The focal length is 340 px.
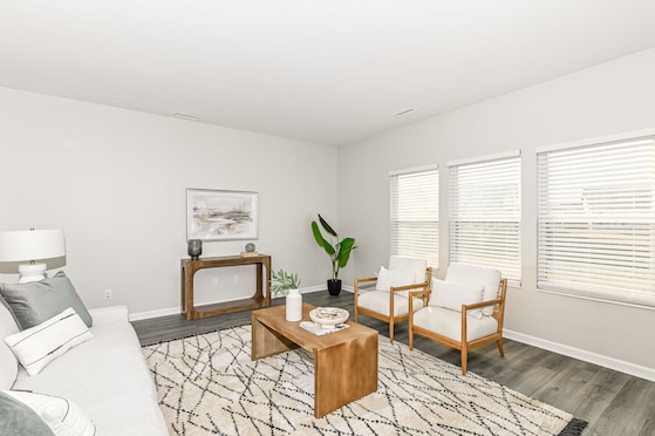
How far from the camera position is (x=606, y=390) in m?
2.54

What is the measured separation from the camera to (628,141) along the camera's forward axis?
9.39ft

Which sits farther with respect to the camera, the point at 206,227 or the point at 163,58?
the point at 206,227

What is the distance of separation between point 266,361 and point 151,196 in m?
2.86

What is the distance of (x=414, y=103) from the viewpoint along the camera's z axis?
159 inches

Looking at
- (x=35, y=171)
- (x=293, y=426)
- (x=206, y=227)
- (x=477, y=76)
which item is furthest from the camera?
(x=206, y=227)

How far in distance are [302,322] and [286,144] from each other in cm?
376

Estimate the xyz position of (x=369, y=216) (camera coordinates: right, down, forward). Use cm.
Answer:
(72, -3, 569)

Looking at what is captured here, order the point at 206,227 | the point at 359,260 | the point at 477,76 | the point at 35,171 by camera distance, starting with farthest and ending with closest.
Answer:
the point at 359,260 → the point at 206,227 → the point at 35,171 → the point at 477,76

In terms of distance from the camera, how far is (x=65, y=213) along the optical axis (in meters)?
4.08

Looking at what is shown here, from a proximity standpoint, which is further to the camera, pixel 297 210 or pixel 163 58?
pixel 297 210

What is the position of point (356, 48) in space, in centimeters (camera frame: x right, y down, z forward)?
(25, -140, 280)

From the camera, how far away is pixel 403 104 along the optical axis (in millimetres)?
4095

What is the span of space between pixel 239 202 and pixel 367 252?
2249 mm

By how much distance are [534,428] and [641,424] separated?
28.6 inches

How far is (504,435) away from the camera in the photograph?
203cm

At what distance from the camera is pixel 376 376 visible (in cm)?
252

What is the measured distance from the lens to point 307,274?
19.9 ft

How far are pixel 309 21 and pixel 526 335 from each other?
3.64m

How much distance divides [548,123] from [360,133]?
8.93ft

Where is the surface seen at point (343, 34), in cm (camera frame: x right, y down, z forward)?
(13, -140, 259)

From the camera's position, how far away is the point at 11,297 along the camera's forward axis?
2.29 m

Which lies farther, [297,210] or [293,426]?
[297,210]
